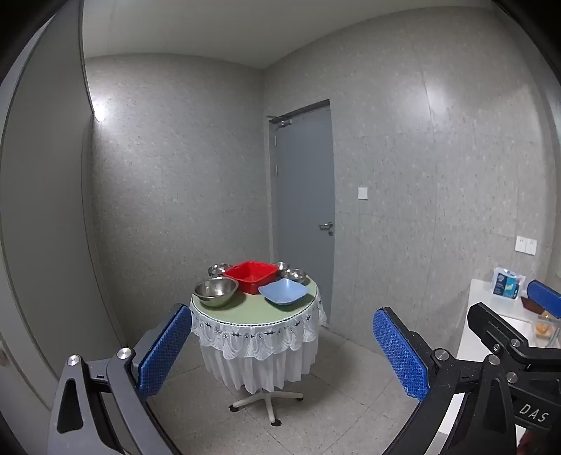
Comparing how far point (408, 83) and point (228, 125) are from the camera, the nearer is point (408, 83).
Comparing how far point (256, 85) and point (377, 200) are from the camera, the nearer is point (377, 200).
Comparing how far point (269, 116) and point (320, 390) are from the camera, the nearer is point (320, 390).
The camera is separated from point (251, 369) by 3.0 feet.
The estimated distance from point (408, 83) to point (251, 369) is 6.4 feet.
